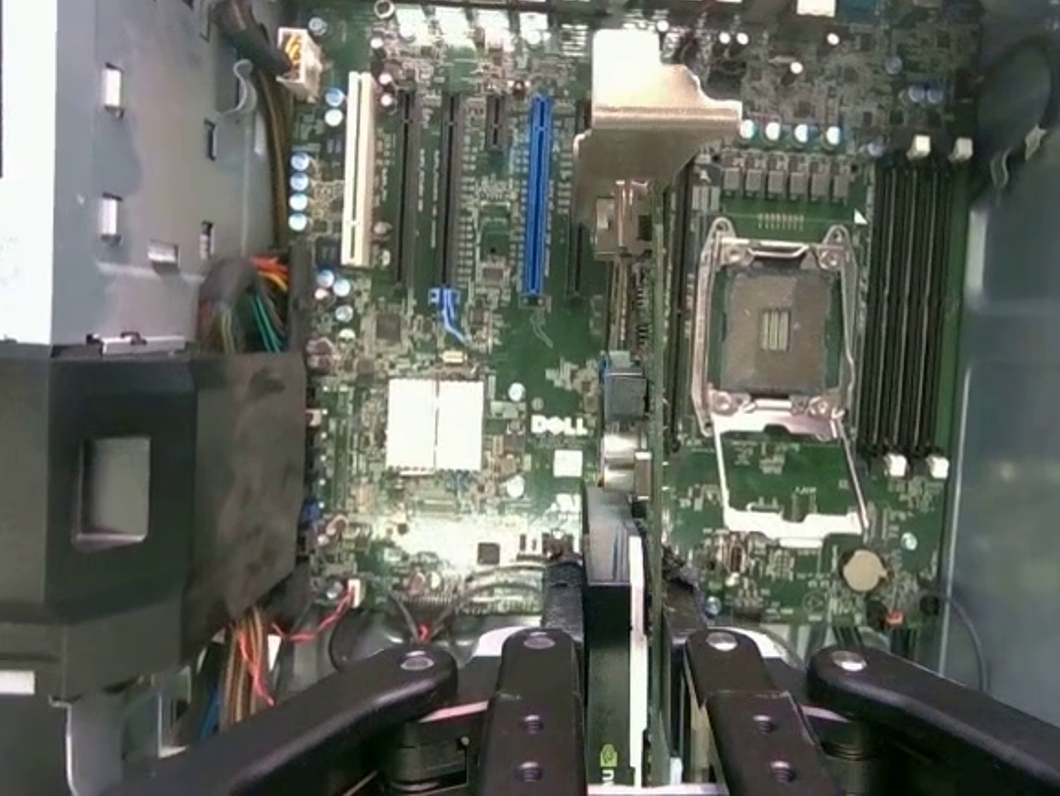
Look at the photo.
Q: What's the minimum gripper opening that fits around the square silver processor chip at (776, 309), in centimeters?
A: About 4.9 cm, judging by the image.
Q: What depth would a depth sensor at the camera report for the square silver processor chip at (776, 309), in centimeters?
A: About 34.3 cm.
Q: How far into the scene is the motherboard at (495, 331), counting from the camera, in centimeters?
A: 34.0 cm or so.
